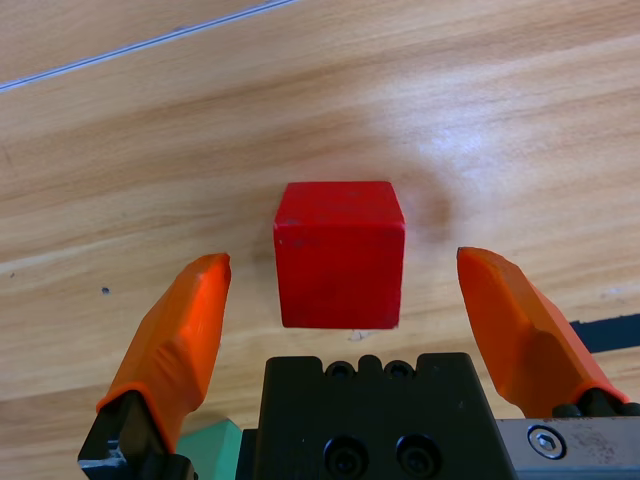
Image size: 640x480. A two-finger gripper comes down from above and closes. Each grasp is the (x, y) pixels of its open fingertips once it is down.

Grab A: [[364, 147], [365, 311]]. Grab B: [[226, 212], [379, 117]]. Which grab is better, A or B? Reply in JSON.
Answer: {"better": "A", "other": "slips"}

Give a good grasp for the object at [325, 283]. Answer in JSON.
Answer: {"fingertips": [[260, 237], [420, 238]]}

